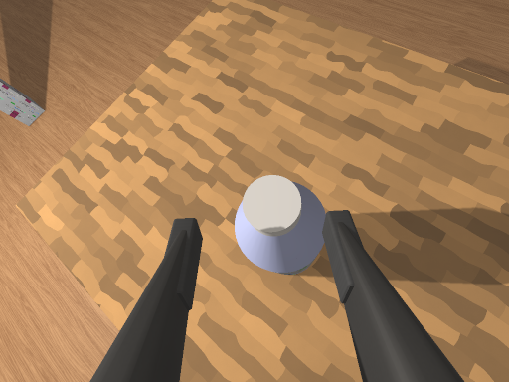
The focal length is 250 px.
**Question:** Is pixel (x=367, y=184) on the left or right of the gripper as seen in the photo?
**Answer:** right

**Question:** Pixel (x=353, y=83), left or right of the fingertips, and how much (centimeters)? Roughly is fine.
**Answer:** right: 14 cm

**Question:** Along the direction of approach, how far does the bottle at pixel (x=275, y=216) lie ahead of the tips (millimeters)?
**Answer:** about 9 mm

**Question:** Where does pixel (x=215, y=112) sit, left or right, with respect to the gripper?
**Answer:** left

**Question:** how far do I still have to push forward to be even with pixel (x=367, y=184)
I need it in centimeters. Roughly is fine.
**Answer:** about 14 cm

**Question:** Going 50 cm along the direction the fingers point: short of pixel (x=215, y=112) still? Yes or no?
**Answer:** no

